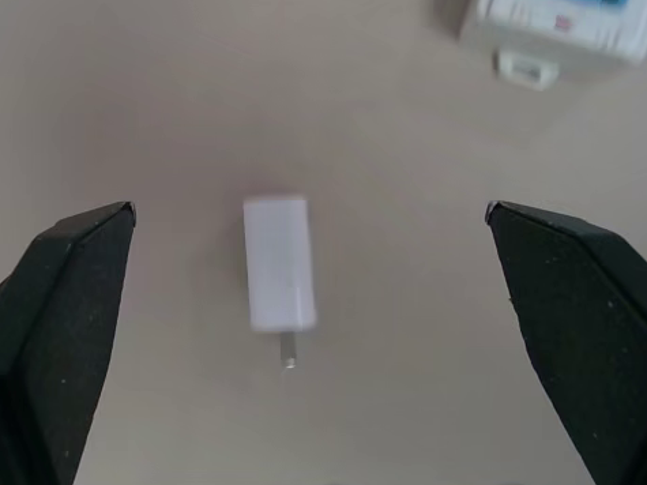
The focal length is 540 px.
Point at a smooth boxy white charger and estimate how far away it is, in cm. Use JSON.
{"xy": [275, 220], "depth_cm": 19.0}
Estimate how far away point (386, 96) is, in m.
0.21
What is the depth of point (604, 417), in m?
0.07
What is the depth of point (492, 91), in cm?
20.8
